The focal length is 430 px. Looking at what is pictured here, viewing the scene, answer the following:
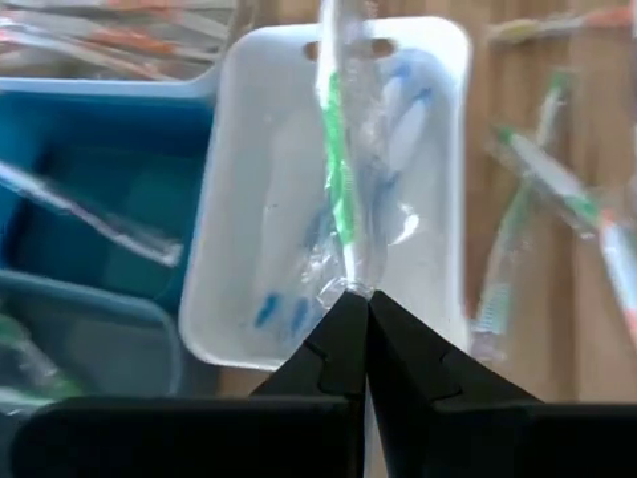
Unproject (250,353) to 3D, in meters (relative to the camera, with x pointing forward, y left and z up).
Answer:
(0.216, 0.034, -0.058)

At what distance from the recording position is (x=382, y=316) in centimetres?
8.7

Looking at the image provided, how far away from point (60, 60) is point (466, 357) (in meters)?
0.340

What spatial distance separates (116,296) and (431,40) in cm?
22.2

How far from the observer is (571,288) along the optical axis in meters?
0.253

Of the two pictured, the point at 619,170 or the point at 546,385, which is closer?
the point at 546,385

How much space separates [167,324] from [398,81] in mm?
200

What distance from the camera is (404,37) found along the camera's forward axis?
248mm

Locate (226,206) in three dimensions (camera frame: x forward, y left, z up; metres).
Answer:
(0.255, 0.054, 0.019)

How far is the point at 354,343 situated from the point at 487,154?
9.85 inches

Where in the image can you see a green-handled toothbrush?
(336, 179)

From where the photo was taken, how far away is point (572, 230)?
0.262m

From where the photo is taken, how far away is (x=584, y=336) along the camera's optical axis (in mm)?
244

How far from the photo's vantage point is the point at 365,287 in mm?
102

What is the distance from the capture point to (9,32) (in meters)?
0.302

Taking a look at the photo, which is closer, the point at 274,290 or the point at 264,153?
the point at 274,290

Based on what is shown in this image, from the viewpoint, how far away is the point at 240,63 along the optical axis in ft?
0.872

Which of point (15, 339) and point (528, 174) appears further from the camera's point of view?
point (15, 339)
